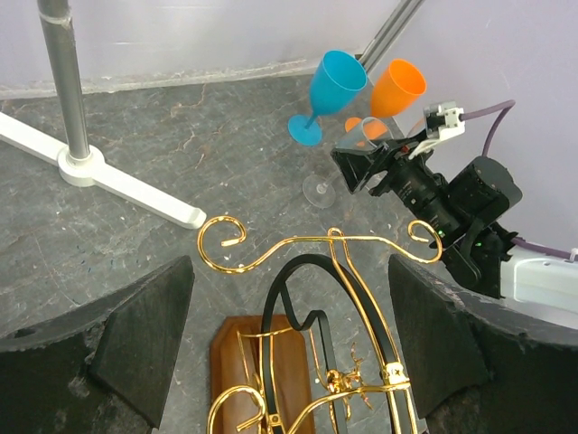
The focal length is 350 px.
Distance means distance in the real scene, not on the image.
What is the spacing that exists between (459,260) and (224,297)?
12.66 inches

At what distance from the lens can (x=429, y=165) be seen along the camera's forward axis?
2.778 ft

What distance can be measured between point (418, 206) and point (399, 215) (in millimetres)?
250

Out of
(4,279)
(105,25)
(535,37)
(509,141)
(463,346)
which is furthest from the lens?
(509,141)

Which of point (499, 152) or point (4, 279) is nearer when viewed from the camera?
point (4, 279)

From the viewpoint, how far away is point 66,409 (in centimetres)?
6.7

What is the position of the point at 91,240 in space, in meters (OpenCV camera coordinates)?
(-0.273, 0.032, 0.471)

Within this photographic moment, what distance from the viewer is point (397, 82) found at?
0.675m

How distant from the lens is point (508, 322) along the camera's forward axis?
7.9 centimetres

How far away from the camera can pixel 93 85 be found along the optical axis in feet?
1.801

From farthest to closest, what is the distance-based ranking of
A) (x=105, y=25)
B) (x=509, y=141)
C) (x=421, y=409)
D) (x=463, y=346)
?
1. (x=509, y=141)
2. (x=105, y=25)
3. (x=421, y=409)
4. (x=463, y=346)

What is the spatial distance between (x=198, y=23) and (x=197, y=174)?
0.766 feet

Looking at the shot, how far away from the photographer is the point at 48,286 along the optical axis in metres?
0.430

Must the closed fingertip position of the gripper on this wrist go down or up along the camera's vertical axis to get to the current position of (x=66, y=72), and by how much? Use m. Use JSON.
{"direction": "up", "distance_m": 0.160}

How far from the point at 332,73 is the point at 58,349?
0.622 metres

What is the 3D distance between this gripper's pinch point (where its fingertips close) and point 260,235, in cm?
42.9

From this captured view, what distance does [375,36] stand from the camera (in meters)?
0.838

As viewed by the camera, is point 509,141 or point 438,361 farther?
point 509,141

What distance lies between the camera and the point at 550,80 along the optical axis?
610 millimetres

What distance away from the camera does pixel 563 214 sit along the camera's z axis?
65.0 cm

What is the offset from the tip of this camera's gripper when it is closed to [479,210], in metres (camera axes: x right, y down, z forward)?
(0.222, -0.027, 0.267)

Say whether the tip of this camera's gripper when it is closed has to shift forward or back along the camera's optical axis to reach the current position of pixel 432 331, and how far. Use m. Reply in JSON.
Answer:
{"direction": "back", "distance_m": 0.048}

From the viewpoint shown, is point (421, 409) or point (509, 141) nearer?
point (421, 409)

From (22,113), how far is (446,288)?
61.6 centimetres

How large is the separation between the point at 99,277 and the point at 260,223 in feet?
0.803

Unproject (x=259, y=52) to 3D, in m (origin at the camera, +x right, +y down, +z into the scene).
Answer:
(-0.068, -0.315, 0.677)

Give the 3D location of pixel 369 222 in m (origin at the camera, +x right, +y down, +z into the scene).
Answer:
(0.144, 0.012, 0.676)
